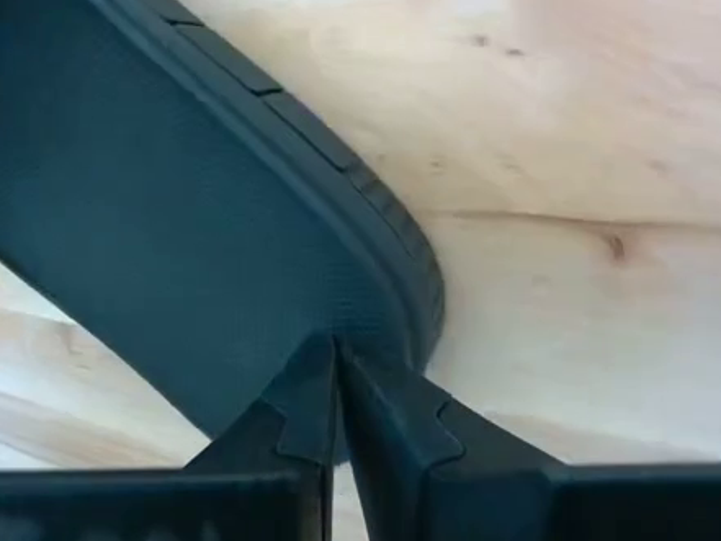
How far is the point at 102,442 from me, looking through this camera? Round it.
=> It's roughly 19 centimeters from the lens.
State how much farther from the camera the point at 23,443 is than the point at 592,133. Round it.
=> Close to 13 centimeters.
What's the depth of the point at 710,388 in this frame? Round it.
=> About 10 centimeters from the camera.
Camera-to-point at 313,33 range? Round it.
=> Approximately 10 centimeters.
Let me know the depth of the point at 380,136. Round it.
=> Roughly 10 centimeters.
How much distance separates the camera from the point at 157,174? Round it.
=> About 12 centimeters.
In three-dimensional space, how far apart are the point at 23,443 and the point at 380,136? Round it.
=> I get 22 centimeters.
